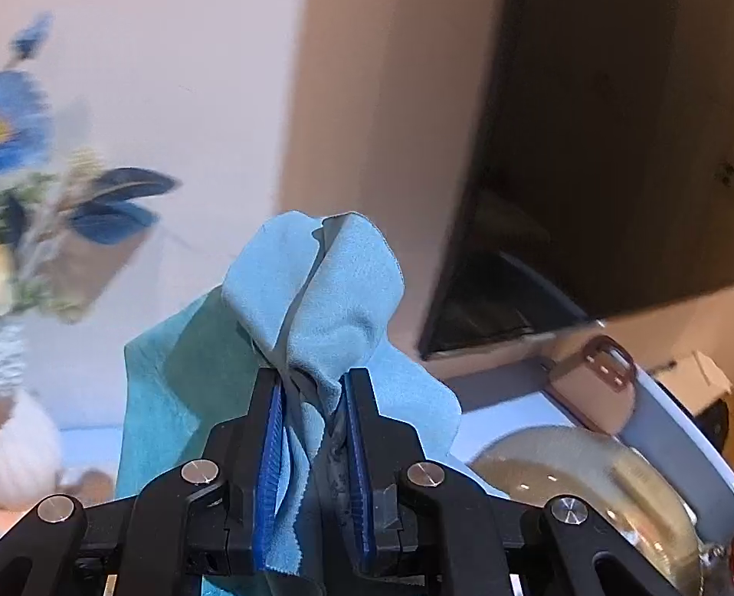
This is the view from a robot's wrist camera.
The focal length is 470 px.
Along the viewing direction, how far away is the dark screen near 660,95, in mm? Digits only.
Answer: 282
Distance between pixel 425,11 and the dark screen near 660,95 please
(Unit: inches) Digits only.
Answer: 7.4
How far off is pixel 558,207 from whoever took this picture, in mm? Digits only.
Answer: 298
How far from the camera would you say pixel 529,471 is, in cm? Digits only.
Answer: 42.4
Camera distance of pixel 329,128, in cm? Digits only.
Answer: 30.8
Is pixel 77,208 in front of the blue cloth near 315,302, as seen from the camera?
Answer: no
